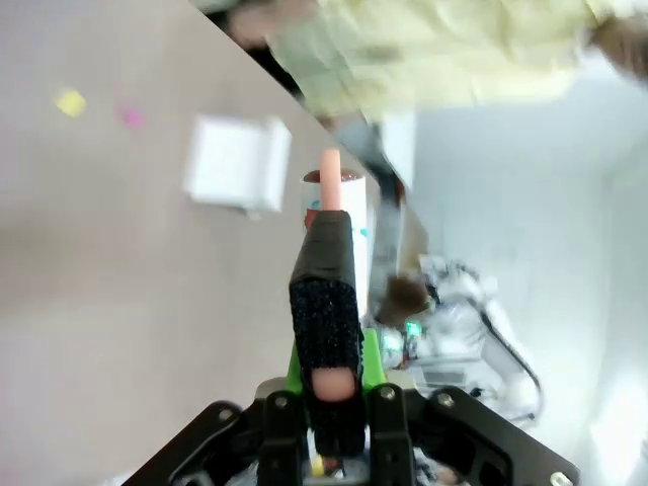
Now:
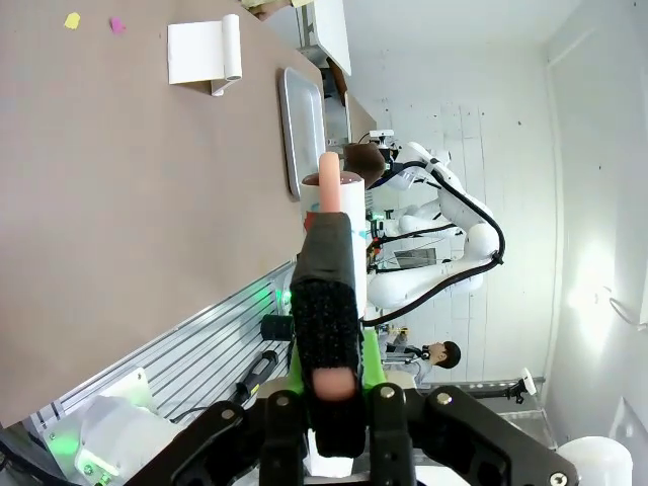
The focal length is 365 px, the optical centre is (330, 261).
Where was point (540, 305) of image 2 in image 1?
[563, 438]
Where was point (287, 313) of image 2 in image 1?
hidden
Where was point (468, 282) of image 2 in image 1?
hidden
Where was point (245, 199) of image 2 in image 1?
[262, 333]
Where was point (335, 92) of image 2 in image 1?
[392, 197]
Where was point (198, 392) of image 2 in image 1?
out of view
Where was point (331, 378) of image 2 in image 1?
moved
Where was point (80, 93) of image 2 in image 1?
[63, 200]
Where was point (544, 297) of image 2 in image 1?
[568, 430]
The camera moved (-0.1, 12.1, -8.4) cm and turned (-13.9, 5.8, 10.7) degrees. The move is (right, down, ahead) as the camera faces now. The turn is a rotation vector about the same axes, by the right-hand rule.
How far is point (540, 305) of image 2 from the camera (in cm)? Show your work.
In image 1: (563, 438)
Lens distortion: too large to triangulate
Estimated depth ≈ 359.8 cm
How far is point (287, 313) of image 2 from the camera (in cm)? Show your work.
In image 1: hidden, so can't triangulate
Estimated depth ≈ 117.8 cm
